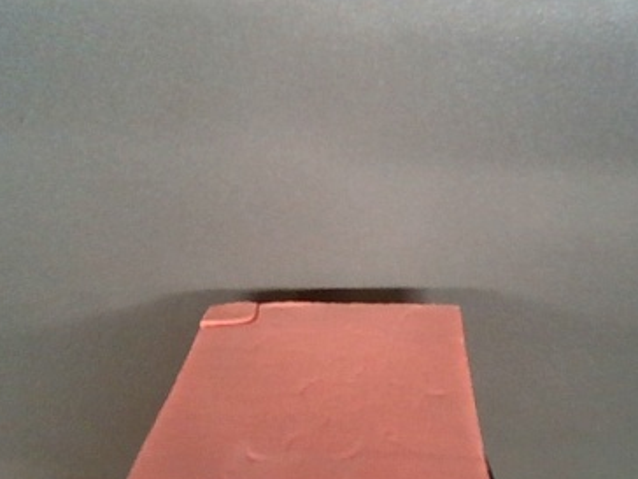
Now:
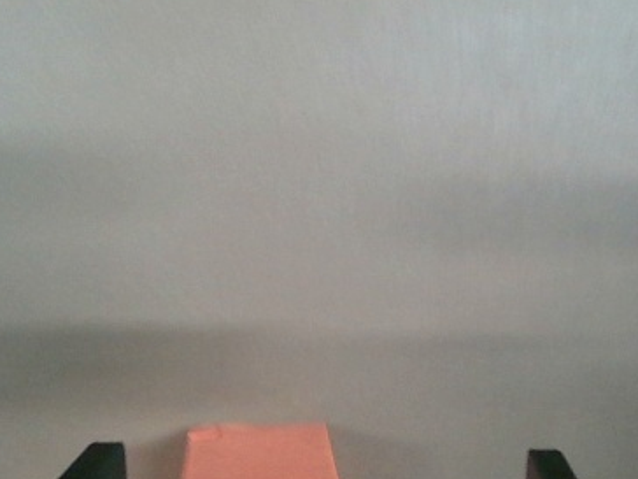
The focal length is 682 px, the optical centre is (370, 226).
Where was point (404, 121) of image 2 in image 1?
out of view
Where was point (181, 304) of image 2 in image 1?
[255, 150]
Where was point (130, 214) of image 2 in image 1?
out of view
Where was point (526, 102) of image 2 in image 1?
out of view
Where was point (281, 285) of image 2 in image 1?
[432, 118]
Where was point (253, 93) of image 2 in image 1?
out of view
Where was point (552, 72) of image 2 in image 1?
out of view
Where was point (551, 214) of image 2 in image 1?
out of view
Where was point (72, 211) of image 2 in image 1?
out of view
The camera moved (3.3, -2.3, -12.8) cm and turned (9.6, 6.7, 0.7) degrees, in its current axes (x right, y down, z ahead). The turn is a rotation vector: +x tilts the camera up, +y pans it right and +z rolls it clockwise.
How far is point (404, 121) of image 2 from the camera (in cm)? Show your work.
Match in image 1: out of view, so can't triangulate
Depth: about 28.8 cm
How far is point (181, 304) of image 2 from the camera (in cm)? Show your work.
Match in image 1: (255, 150)
Lens distortion: small
With the camera's turn undone = (255, 150) rotated by (-9.6, -6.7, -0.7) degrees = (171, 266)
Disparity in y = 266 - 304 = -38 px
Pixels from centre = 266 - 226 = 40 px
Depth = (focal length * move down - pixels from centre * move ahead) / disparity = (682 * (-2.3) - 40 * (-12.8)) / (-38) = (-1568.6 - (-512)) / (-38) = -1056.6 / (-38) = 27.8 cm
